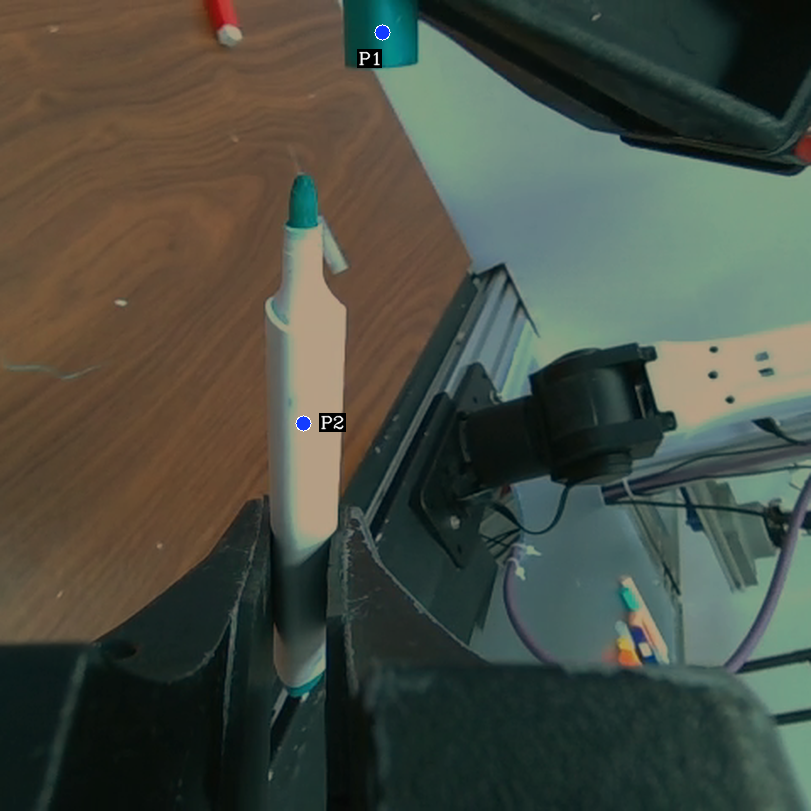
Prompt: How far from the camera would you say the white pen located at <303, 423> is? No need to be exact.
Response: Estimated at 11 cm.

